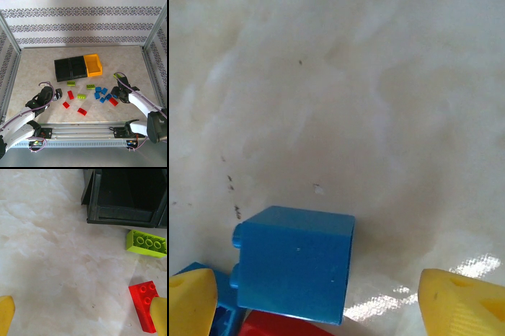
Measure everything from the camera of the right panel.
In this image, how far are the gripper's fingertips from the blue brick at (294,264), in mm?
10 mm
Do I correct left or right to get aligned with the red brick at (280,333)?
Left
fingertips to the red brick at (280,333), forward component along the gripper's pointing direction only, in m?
0.01 m
